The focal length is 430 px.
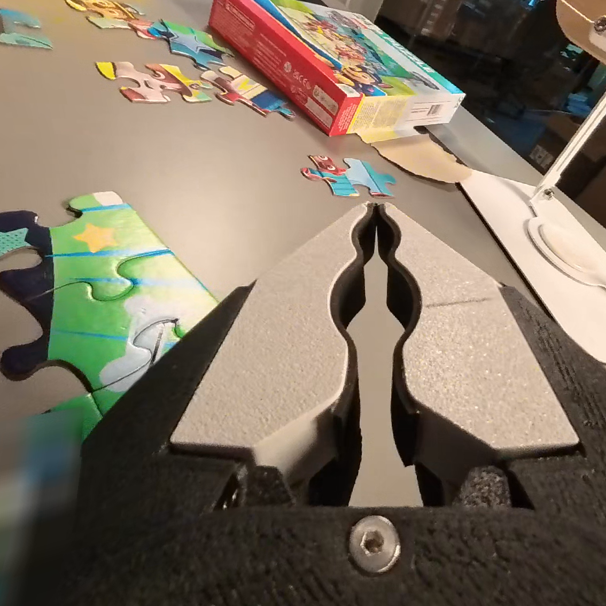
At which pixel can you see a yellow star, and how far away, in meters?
(94, 238), 0.205 meters

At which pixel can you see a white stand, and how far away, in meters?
(587,287), 0.333 meters

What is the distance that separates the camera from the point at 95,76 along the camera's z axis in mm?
284

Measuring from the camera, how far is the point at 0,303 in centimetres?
17.5

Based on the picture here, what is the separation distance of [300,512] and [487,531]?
0.023m

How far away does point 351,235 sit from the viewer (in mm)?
113

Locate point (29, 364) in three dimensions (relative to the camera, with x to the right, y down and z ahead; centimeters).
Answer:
(-8.7, 1.8, 16.5)

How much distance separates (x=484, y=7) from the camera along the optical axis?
3449 mm

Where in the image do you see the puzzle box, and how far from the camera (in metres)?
(326, 60), 0.349 metres

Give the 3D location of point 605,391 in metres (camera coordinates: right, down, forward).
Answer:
(0.051, 0.015, 0.067)

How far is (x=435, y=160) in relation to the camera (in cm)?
38.8

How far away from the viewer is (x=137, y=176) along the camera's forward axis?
23.9cm

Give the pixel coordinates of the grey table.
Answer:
[209,154]

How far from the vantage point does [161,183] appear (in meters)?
0.242

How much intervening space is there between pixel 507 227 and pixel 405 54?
254 mm

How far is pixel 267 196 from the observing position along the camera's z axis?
267 millimetres

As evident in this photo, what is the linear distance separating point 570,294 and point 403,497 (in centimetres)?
24.0
